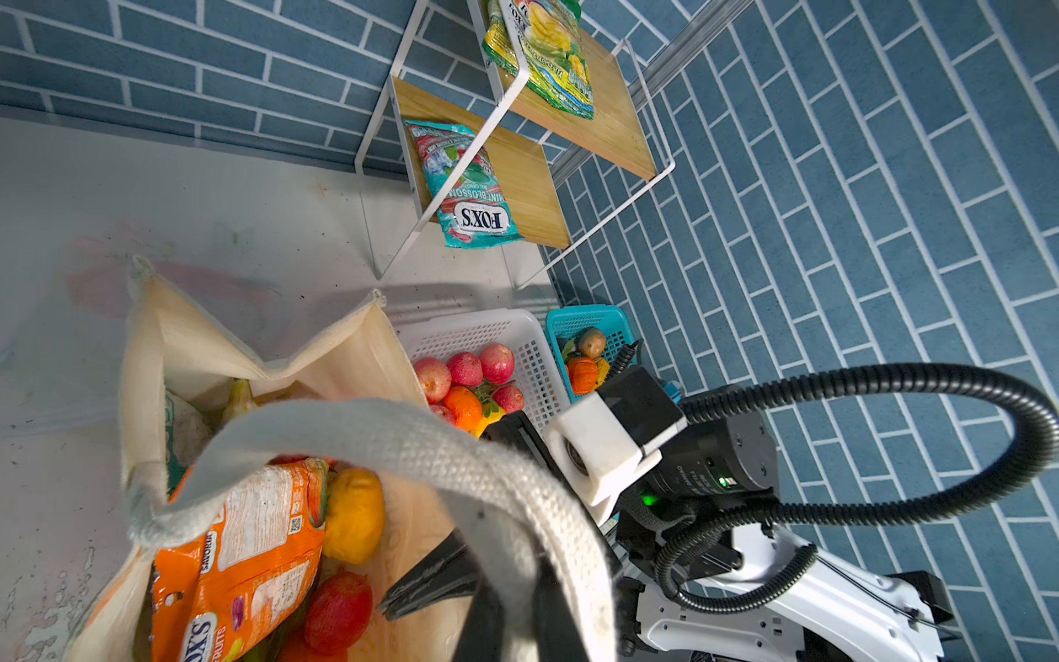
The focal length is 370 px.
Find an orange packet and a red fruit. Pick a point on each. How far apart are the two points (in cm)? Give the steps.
Orange packet: pixel (233, 582), depth ≈ 25.8 cm
Red fruit: pixel (340, 608), depth ≈ 33.4 cm
Difference in the image plane ≈ 7.4 cm
Depth difference = 33.4 - 25.8 = 7.6 cm
Total distance = sqrt(difference in the image plane^2 + depth difference^2) = sqrt(7.4^2 + 7.6^2) = 10.6 cm
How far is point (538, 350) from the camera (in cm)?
61.3
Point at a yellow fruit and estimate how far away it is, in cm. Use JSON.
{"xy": [354, 525], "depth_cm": 34.6}
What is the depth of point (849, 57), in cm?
52.2
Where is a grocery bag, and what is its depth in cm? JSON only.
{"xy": [461, 481], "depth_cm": 7.8}
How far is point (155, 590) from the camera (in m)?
0.215
